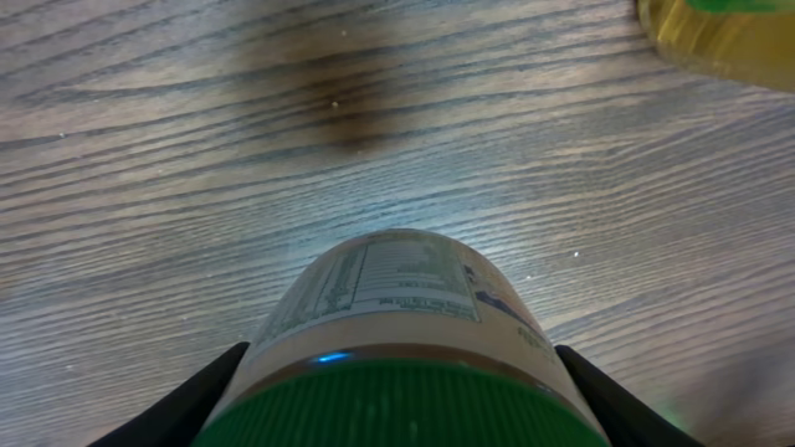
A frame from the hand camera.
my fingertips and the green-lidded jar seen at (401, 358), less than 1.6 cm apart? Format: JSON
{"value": false}
